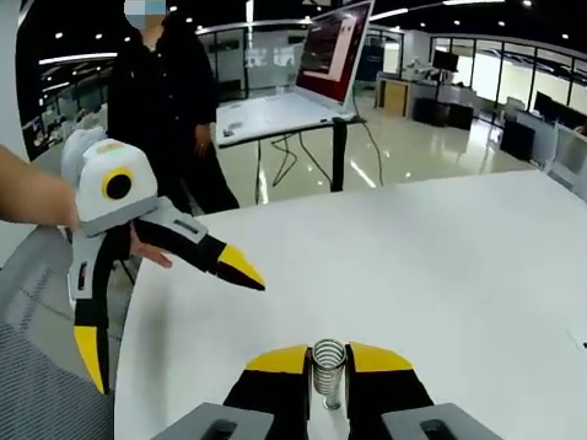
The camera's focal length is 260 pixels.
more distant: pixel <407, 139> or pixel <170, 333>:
pixel <407, 139>
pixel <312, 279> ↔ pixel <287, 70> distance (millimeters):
5350
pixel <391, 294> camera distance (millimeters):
295
